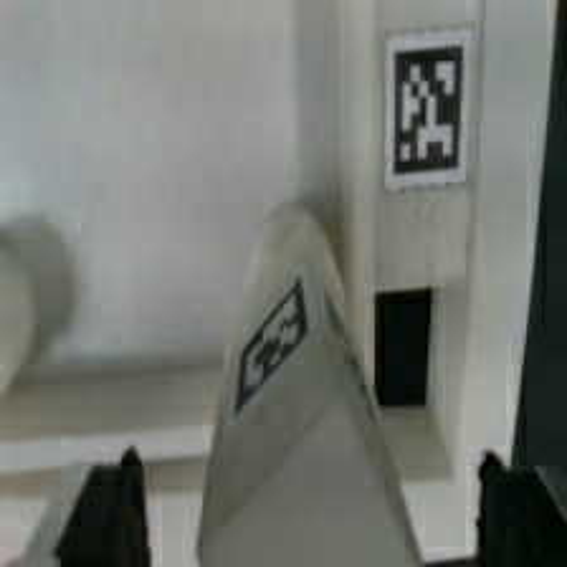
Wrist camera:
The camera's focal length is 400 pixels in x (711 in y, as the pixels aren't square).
camera range to the surface at column 502, row 411: 13.9 cm
farther of the surface at column 125, row 122 and the surface at column 403, row 54: the surface at column 125, row 122
farther item, the surface at column 320, row 469 vs the surface at column 216, row 198: the surface at column 216, row 198
extra camera distance the surface at column 497, row 317 compared to the surface at column 105, row 487: 5.7 cm
distance between the surface at column 216, row 198 and the surface at column 105, row 487: 8.3 cm
distance the surface at column 320, row 469 to the surface at column 125, row 122: 10.9 cm
